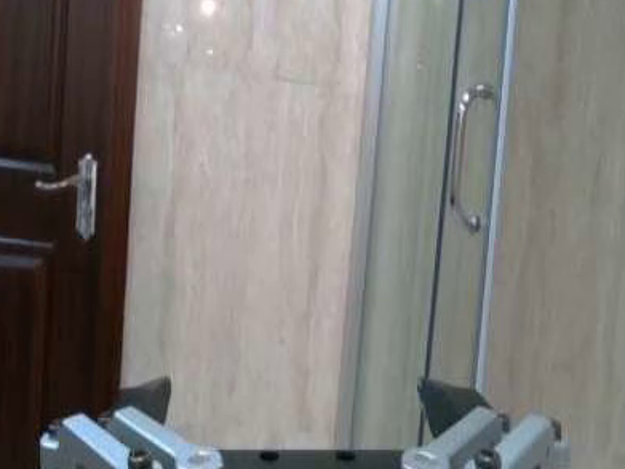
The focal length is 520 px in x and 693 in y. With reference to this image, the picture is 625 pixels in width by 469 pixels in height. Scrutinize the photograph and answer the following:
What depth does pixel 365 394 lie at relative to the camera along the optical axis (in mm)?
1235

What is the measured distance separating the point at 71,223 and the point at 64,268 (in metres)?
0.08

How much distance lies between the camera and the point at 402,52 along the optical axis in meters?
1.22

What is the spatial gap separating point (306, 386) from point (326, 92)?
522mm

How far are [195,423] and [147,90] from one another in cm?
58.0

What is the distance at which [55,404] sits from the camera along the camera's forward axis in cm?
122.1

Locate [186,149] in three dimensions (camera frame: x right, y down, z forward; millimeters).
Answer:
(-286, -145, 1150)

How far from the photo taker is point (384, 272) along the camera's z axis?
1.24 m

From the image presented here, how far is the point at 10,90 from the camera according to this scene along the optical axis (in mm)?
1155

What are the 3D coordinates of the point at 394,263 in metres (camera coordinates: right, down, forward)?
(0.189, 0.049, 1.244)

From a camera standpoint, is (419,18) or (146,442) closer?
(146,442)

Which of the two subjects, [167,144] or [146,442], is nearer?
[146,442]

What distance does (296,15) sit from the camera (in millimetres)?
1183

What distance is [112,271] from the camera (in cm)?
111.4

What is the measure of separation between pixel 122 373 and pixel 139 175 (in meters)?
0.34

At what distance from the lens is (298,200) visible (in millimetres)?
1212

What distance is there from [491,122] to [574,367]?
2.645 ft

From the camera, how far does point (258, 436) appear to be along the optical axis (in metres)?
1.22

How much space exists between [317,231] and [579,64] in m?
0.72

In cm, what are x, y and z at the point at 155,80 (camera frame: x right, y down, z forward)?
(-35.0, -25.8, 112.7)
